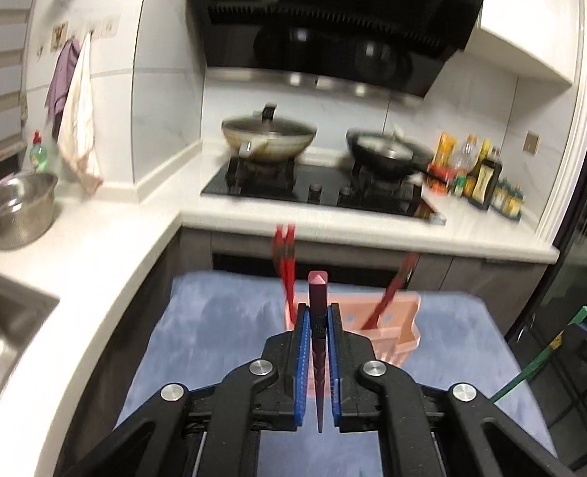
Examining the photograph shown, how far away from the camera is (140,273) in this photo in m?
0.512

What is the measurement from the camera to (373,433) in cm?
33.2

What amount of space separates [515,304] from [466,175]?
599 mm

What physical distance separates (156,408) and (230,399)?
0.80 inches

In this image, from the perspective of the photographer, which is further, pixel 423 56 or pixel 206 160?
pixel 206 160

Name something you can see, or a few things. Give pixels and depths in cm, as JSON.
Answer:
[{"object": "blue cloth", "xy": [224, 331], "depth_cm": 47.5}, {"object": "pink utensil holder", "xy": [395, 331], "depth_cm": 32.5}, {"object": "white counter", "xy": [96, 260], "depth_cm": 49.0}, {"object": "dark red chopstick", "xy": [318, 293], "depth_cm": 11.2}]

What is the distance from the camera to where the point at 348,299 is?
378 mm

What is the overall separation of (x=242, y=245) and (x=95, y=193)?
46.9 centimetres

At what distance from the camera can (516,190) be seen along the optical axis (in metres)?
0.953

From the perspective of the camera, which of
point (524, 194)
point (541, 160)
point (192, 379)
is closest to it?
point (192, 379)

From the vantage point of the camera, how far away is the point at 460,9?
1.842 feet

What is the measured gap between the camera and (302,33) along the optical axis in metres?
0.832

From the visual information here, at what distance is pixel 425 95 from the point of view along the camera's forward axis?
106.6 cm

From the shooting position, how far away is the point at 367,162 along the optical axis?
916mm

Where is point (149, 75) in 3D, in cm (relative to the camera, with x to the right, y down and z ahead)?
(-39.9, -43.3, 62.3)

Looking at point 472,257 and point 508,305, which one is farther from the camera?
point 508,305

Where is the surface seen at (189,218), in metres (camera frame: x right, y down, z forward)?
(-0.273, -0.051, 0.723)

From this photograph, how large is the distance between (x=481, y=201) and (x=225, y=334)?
3.489ft
